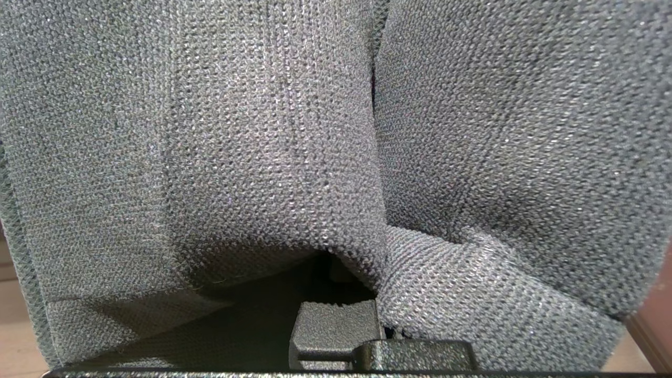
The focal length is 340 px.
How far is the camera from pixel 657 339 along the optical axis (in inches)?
24.97

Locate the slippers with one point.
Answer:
(210, 132)
